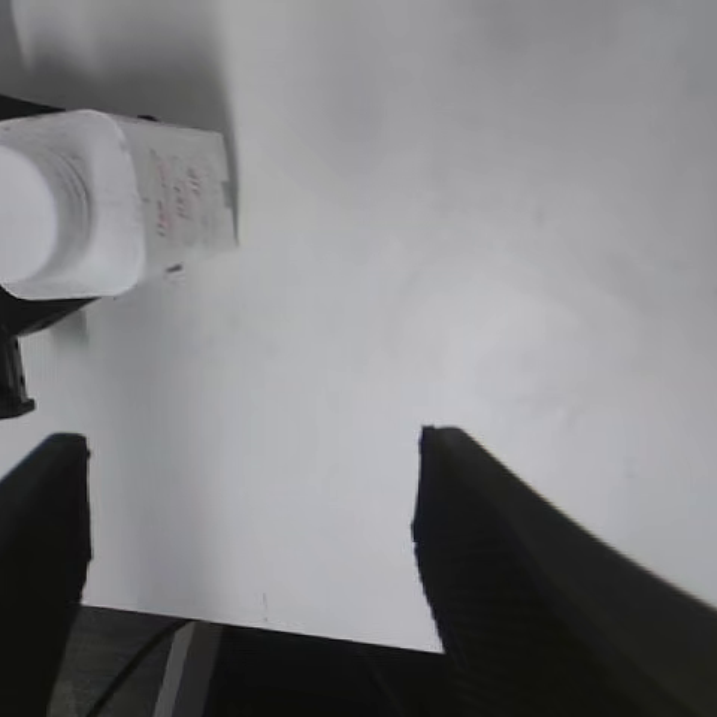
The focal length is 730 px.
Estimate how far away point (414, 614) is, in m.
0.341
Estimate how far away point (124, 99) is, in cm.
31.8
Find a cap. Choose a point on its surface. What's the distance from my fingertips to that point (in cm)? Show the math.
Where the fingertips would meet: at (253, 484), depth ~ 12.1 cm
Cap: at (20, 203), depth ~ 20.6 cm
Ahead = object depth - fingertip depth = 20.6 - 12.1 = 8.5 cm
Right of the fingertips ~ -6.6 cm
Down from the fingertips ~ -6.1 cm
Distance = sqrt(ahead**2 + right**2 + down**2) = sqrt(8.5**2 + (-6.6)**2 + (-6.1)**2) = 12.4 cm
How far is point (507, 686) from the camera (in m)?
0.085
